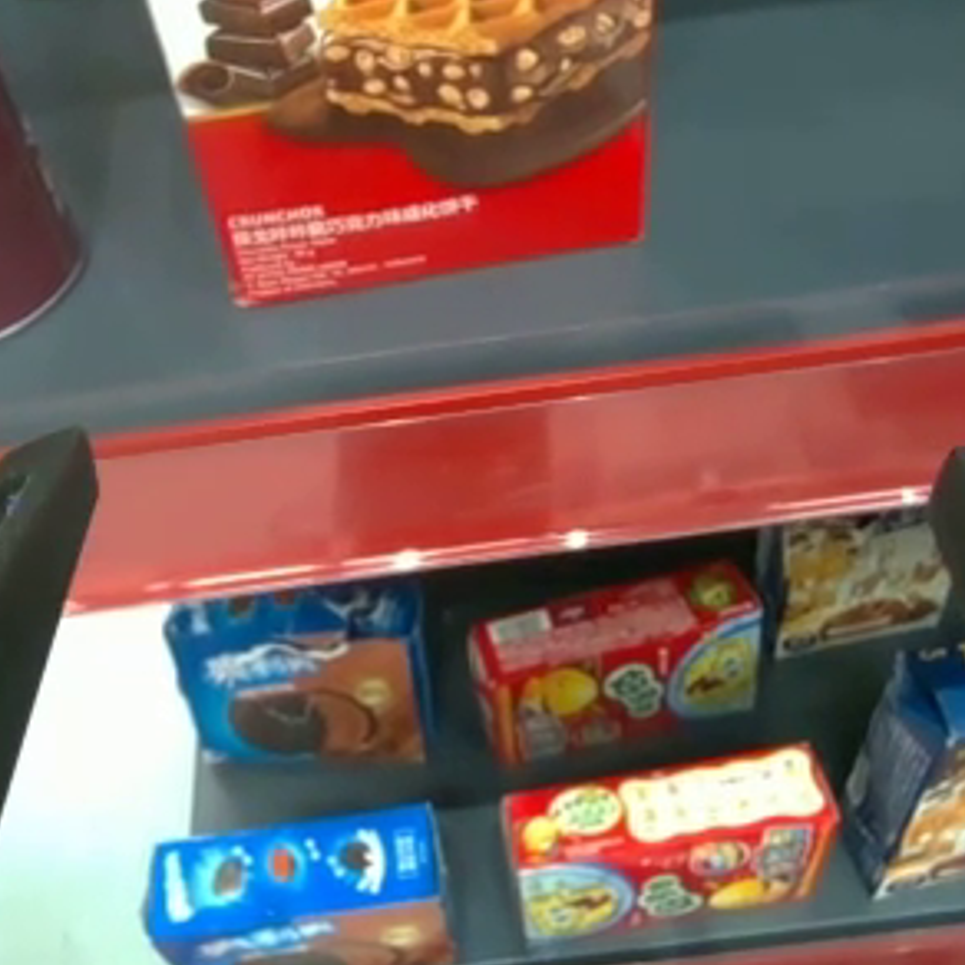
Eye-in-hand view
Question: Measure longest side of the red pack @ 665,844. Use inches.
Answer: about 5.8 inches

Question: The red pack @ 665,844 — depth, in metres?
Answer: about 0.492 metres

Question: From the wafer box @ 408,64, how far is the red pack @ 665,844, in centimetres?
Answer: about 38.0 centimetres

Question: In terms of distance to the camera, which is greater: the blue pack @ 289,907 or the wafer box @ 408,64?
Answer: the blue pack

